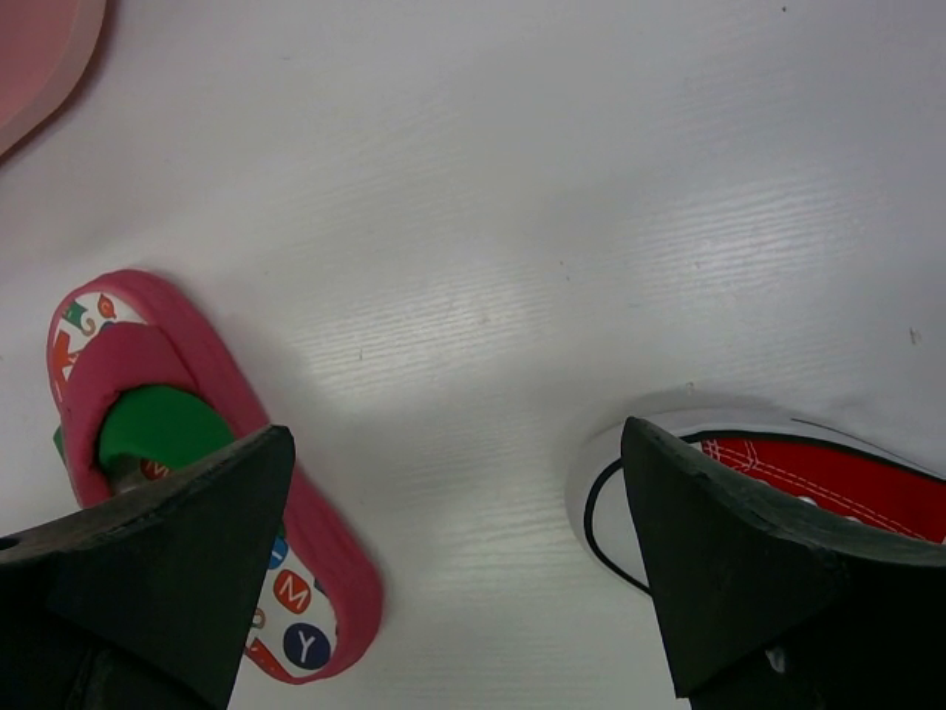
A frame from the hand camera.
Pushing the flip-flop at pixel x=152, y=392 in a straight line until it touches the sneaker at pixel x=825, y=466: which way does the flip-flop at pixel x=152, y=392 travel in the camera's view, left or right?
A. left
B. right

B

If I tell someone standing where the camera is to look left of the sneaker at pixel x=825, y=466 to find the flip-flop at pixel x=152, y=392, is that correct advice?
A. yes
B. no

A

